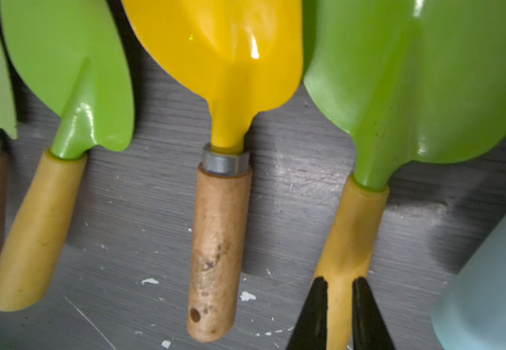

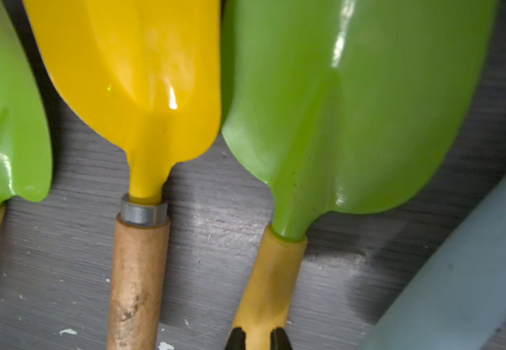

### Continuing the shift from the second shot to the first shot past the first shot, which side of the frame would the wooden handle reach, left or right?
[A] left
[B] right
B

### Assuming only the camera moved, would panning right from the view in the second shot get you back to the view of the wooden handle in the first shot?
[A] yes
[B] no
B

